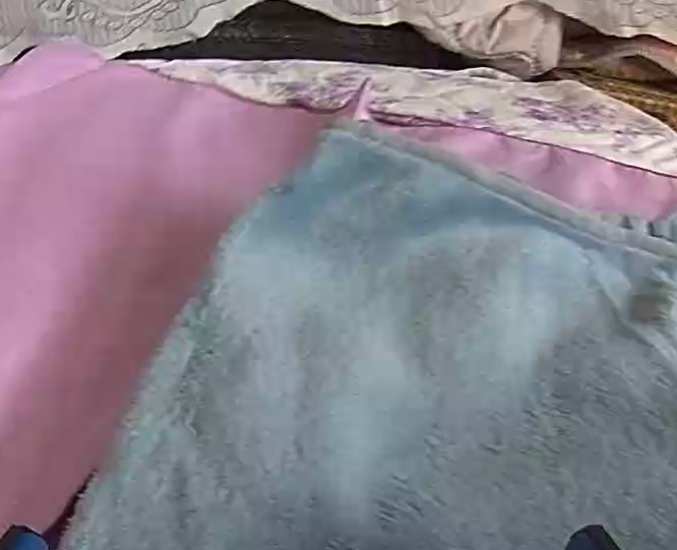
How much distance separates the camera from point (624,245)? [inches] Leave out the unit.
9

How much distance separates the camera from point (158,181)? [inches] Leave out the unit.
13

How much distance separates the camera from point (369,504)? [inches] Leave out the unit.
6

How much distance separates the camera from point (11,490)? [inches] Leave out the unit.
6

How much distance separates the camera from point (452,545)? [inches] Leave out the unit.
5

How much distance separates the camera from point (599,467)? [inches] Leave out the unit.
6

